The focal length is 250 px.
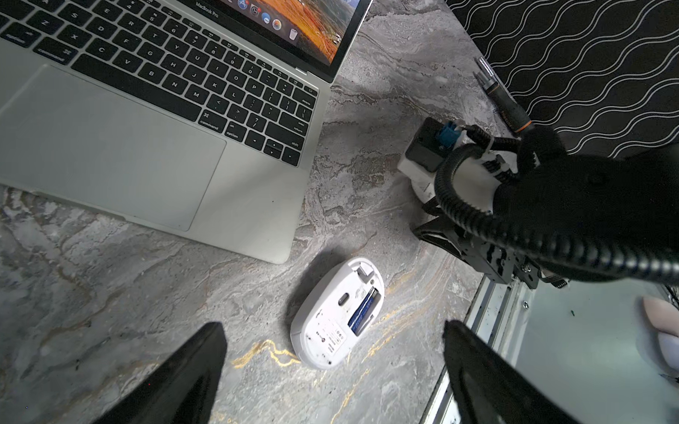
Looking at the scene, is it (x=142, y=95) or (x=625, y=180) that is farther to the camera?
(x=142, y=95)

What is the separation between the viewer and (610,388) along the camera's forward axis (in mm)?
436

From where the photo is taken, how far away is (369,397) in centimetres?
24.6

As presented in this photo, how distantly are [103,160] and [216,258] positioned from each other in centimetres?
10.9

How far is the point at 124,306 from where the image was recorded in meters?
0.180

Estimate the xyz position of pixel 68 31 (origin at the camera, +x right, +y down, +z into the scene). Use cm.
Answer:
(-22.1, -13.8, 19.4)

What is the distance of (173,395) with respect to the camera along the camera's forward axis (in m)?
0.067

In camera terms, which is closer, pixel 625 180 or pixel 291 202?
pixel 625 180

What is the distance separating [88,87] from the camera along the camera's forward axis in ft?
0.631

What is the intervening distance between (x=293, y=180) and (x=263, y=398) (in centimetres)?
17.4

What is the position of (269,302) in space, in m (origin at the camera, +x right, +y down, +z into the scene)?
(-0.061, 0.073, 0.225)

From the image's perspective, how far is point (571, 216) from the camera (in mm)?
128

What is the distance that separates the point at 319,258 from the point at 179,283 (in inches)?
4.70

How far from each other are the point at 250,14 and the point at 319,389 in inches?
13.86

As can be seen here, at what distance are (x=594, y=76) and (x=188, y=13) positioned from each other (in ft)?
2.325

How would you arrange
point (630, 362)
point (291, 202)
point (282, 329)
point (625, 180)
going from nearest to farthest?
1. point (625, 180)
2. point (282, 329)
3. point (291, 202)
4. point (630, 362)

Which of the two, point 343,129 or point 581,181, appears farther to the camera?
point 343,129

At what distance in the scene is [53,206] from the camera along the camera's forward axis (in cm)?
17.4

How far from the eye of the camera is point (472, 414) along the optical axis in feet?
0.289

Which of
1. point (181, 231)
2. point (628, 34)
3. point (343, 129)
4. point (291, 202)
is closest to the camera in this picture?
point (181, 231)

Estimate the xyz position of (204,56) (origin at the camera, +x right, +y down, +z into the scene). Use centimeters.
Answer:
(-13.5, -14.6, 24.1)

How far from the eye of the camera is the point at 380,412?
0.813 feet

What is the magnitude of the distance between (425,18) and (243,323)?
0.571 metres
